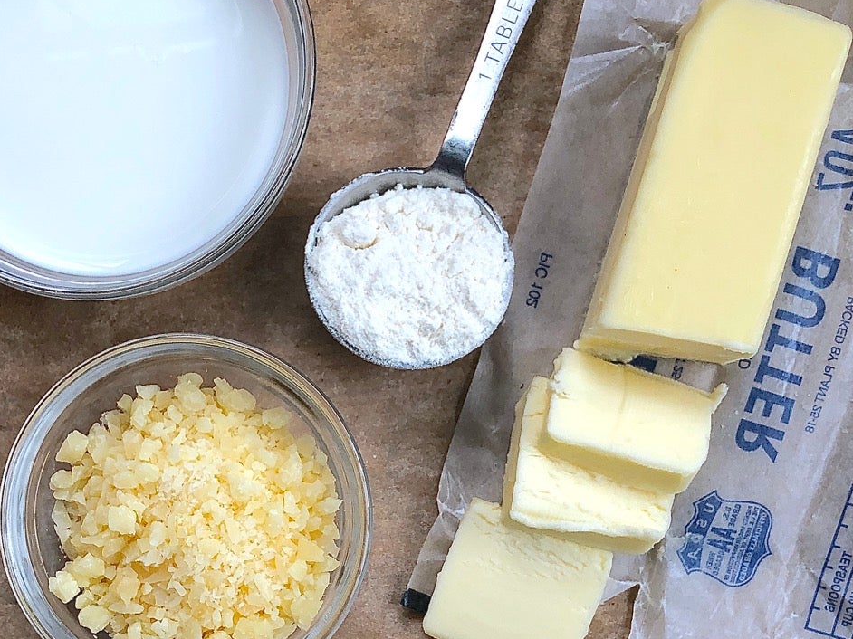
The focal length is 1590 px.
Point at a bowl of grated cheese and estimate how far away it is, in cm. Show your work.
Location: (186, 520)
Opposite edges: (20, 434), (351, 604)
Apparent size = √((351 − 20)² + (604 − 434)²) = 372 px
Physical size ≈ 7.8 cm
Depth = focal length × physical size ÷ apparent size = 1590 × 7.8 ÷ 372 = 33.3 cm
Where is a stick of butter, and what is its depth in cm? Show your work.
Location: (717, 182)
Opposite edges: (655, 353), (782, 7)
Apparent size = √((782 − 655)² + (353 − 7)²) = 369 px
Physical size ≈ 7.6 cm
Depth = focal length × physical size ÷ apparent size = 1590 × 7.6 ÷ 369 = 32.7 cm
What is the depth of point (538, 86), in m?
0.346
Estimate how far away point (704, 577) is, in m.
0.351
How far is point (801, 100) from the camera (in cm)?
32.4
